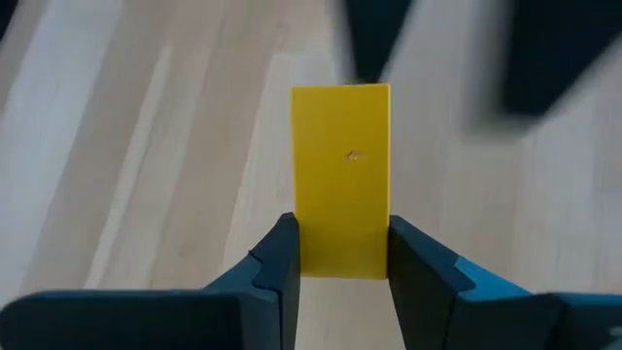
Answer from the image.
Query: Work out how long the yellow block is.
Result: Roughly 58 mm
Query: Width of the yellow block please.
Result: Roughly 28 mm
